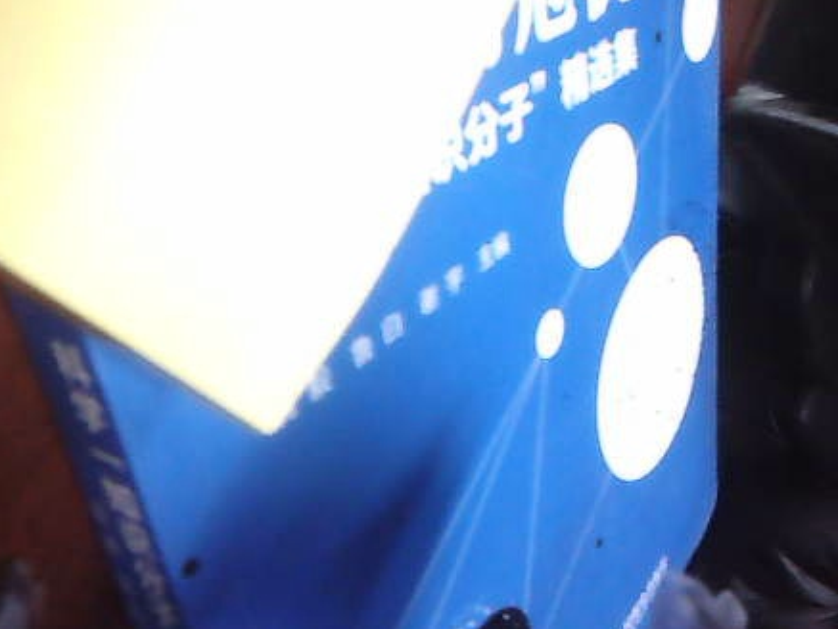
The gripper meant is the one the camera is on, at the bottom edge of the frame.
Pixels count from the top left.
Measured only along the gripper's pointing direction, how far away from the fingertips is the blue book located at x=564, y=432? 6.7 cm
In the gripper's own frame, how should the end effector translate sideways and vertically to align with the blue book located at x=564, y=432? 3.5 cm right, 3.2 cm down
